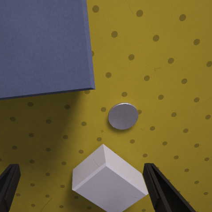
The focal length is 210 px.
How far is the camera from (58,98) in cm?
12.4

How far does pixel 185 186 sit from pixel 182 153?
33 millimetres

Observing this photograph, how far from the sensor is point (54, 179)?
15.2 centimetres

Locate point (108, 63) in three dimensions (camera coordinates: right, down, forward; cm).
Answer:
(0.1, -2.3, 11.8)

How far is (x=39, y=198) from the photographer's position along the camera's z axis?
0.159m

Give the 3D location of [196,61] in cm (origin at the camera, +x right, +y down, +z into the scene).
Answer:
(4.9, -2.4, 12.3)

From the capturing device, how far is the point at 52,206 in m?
0.164

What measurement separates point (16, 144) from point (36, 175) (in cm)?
2.9

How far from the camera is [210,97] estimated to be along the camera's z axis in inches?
5.29

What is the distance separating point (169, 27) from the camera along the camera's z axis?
113mm

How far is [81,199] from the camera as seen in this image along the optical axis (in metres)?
0.163

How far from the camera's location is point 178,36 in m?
0.116

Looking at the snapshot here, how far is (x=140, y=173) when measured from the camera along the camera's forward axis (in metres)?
0.153

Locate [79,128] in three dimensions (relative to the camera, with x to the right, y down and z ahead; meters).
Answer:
(-0.017, 0.014, 0.134)
